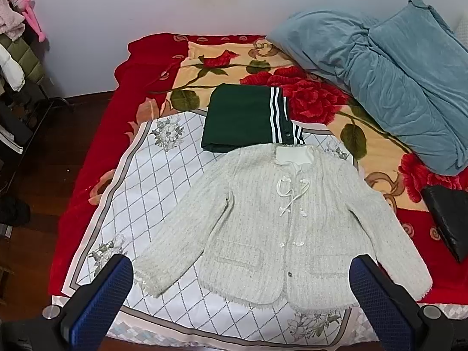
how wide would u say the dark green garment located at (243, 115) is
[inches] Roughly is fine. Looks like 11 inches.
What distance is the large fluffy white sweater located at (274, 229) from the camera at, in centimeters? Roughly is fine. It's roughly 74 centimeters from the lens.
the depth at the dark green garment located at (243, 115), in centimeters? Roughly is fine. 90 centimeters.
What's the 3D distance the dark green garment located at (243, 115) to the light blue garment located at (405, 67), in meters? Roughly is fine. The distance is about 0.71 meters.
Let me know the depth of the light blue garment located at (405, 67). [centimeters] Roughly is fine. I'd estimate 85 centimeters.
